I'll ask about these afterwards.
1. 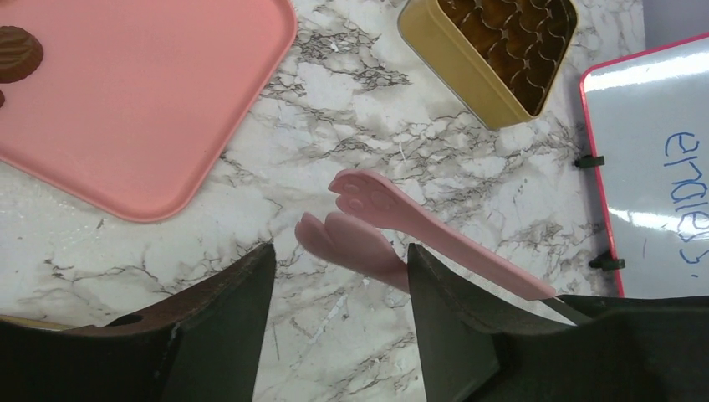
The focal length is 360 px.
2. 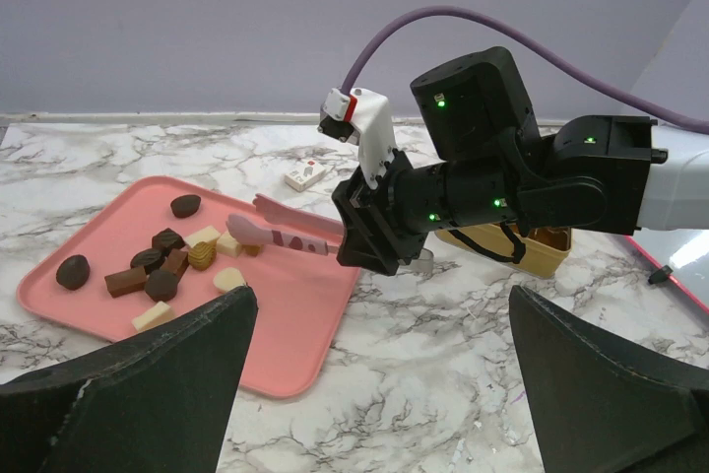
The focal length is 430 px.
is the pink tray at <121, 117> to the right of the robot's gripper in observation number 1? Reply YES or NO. NO
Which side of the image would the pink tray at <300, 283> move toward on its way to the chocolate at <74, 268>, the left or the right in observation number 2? left
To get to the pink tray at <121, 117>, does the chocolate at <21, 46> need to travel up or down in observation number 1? down
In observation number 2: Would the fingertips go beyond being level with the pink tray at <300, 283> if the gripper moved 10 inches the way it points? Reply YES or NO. YES
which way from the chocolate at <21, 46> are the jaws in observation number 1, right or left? right
